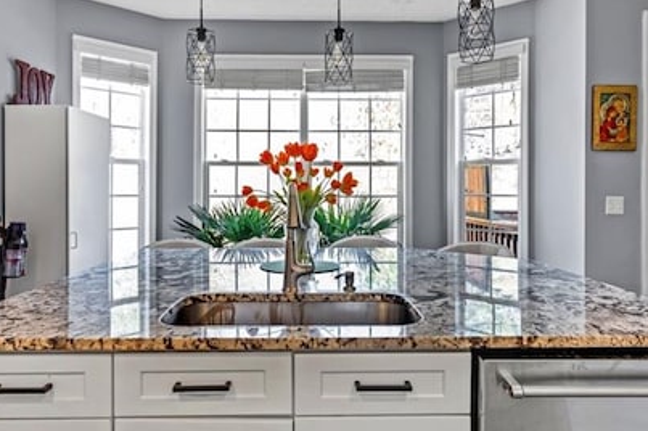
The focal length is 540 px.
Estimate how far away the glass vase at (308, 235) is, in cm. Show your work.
Opposite edges: (312, 211), (304, 265)
Real size ≈ 20.4 cm
Size in pixels = √((312 − 304)² + (265 − 211)²) = 55 px
Distance from the camera = focal length × real size / size in pixels = 540 × 20.4 / 55 = 200.3 cm
